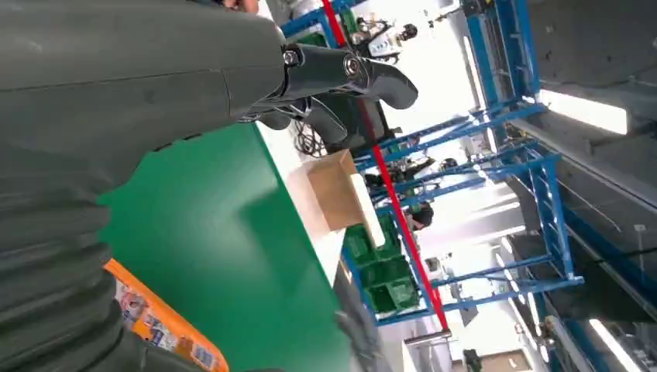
Operator: distance from camera to the spot at (354,130) (m)? Just the number.
Robot: 2.03
